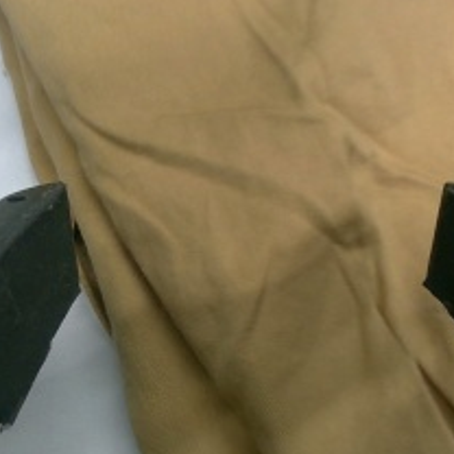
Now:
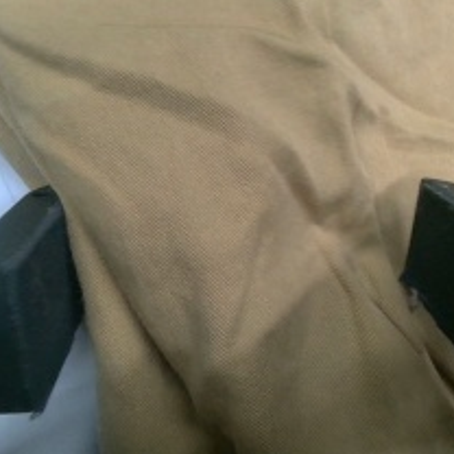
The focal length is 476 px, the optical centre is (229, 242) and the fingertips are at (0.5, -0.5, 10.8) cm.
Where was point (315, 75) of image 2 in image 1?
[312, 132]
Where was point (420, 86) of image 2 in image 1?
[399, 139]
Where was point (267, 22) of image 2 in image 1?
[275, 98]
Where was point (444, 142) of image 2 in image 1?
[417, 182]
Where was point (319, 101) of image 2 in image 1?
[316, 152]
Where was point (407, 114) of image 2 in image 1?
[389, 159]
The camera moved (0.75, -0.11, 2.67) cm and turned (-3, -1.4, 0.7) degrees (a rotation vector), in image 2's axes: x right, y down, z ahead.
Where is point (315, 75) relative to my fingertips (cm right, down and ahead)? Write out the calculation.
Match in image 1: (312, 132)
Lens distortion: small
Without the rotation = (312, 132) rotated by (3, 1.4, -0.7) degrees = (324, 104)
Disparity in y = 104 - 75 = 29 px
Pixels from centre = 104 - 242 = -138 px
Depth = (focal length · move down - pixels from centre · move ahead) / disparity = (476 · (-0.11) - (-138) · 2.67) / 29 = (-52.36 - (-368.46)) / 29 = 316.1 / 29 = 10.9 cm
Right of the camera = (x - centre x) · depth / focal length = (315 - 229) · 10.9 / 476 = 2.0 cm
Down from the camera = (y - centre y) · depth / focal length = (75 - 242) · 10.9 / 476 = -3.8 cm
Offset = (right, down, depth) - fingertips = (2.0, -3.8, 10.9) - (0.5, -0.5, 10.8) = (1.5, -3.3, 0.1) cm
Between the fingers? no
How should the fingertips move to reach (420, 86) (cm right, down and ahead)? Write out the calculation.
Match in image 1: (399, 139)
Lens distortion: small
Without the rotation = (399, 139) rotated by (3, 1.4, -0.7) degrees = (413, 109)
Disparity in y = 109 - 86 = 23 px
Pixels from centre = 109 - 242 = -133 px
Depth = (focal length · move down - pixels from centre · move ahead) / disparity = (476 · (-0.11) - (-133) · 2.67) / 23 = (-52.36 - (-355.11)) / 23 = 302.75 / 23 = 13.2 cm
Right of the camera = (x - centre x) · depth / focal length = (420 - 229) · 13.2 / 476 = 5.3 cm
Down from the camera = (y - centre y) · depth / focal length = (86 - 242) · 13.2 / 476 = -4.3 cm
Offset = (right, down, depth) - fingertips = (5.3, -4.3, 13.2) - (0.5, -0.5, 10.8) = (4.8, -3.8, 2.4) cm
Between the fingers? no
